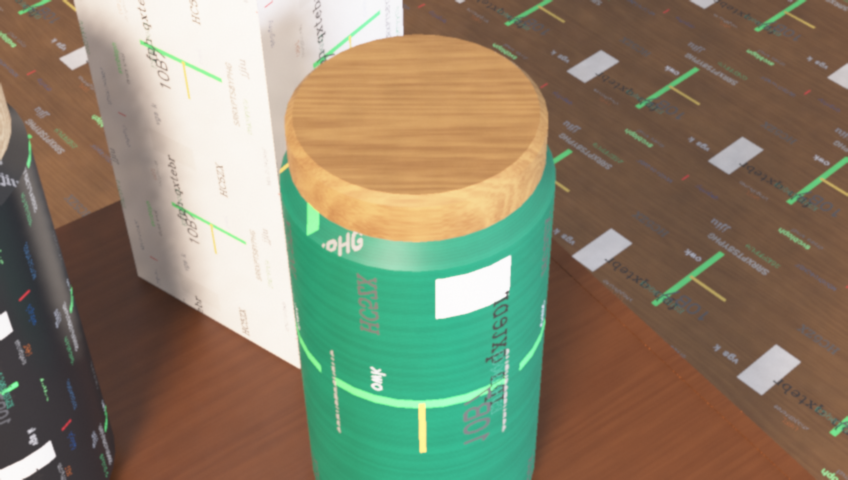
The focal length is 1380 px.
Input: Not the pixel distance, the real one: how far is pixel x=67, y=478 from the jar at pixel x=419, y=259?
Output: As the crow flies, pixel x=67, y=478 to the jar at pixel x=419, y=259 is 144 mm.
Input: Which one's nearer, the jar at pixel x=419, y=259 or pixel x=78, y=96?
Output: In this photo, of the jar at pixel x=419, y=259 and pixel x=78, y=96, the one closer to the camera is the jar at pixel x=419, y=259.
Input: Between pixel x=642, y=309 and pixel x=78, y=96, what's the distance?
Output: The Euclidean distance from pixel x=642, y=309 to pixel x=78, y=96 measures 580 mm.
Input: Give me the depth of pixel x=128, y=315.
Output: From the lens, pixel x=128, y=315 is about 480 mm away.
